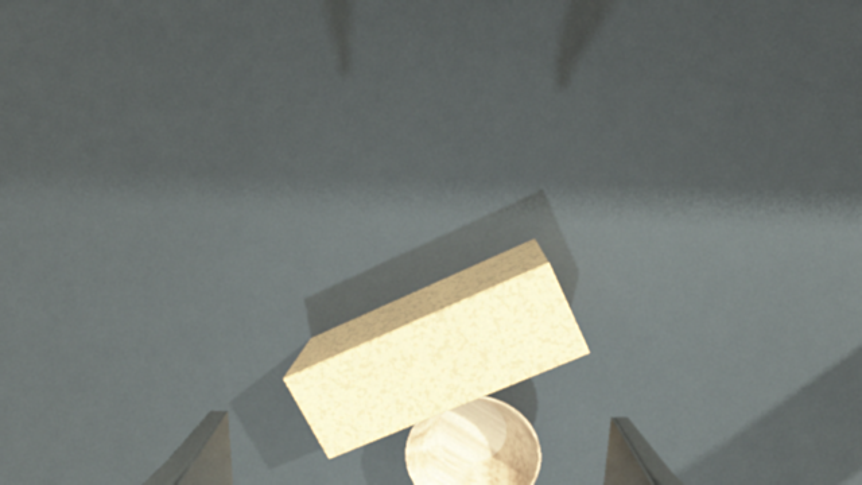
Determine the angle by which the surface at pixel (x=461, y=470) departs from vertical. 32°
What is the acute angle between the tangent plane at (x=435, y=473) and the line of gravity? 31°
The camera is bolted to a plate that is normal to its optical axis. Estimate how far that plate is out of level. 13°
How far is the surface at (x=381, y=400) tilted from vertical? 90°
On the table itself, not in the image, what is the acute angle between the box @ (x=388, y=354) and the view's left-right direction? 26°
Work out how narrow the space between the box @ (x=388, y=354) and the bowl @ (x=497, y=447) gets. 0.5 cm
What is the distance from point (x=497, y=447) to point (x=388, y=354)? 12.5 cm
